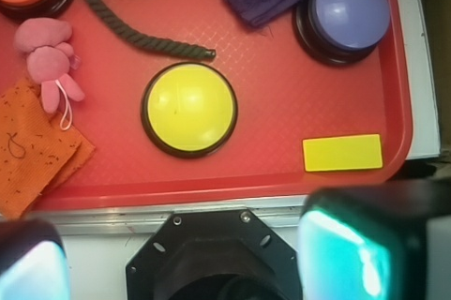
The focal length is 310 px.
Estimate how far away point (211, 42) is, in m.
0.29
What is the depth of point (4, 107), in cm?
26.5
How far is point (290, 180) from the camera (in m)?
0.28
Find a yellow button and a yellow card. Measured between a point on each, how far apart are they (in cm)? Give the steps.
Yellow button: pixel (189, 107), depth ≈ 25.7 cm
Yellow card: pixel (341, 152), depth ≈ 28.2 cm
Gap across the image ≈ 14.6 cm
Depth gap = 28.2 − 25.7 = 2.5 cm
Total distance = √(gap across the image² + depth gap²) = √(14.6² + 2.5²) = 14.8 cm
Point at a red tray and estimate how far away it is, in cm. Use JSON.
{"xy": [266, 133], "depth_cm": 29.0}
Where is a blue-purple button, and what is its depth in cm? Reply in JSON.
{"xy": [349, 10], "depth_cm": 26.6}
